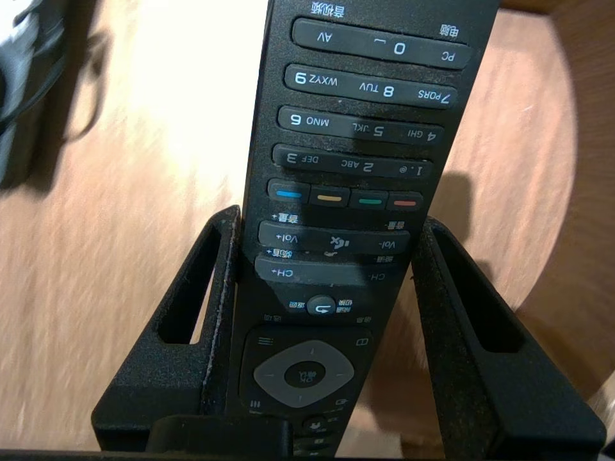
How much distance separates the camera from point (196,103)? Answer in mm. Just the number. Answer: 225
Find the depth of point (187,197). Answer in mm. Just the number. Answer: 234
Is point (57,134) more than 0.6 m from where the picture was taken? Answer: no
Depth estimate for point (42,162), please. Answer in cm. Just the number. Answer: 24.5
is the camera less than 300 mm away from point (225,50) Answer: yes
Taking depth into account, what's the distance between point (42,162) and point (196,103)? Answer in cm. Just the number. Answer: 10.6
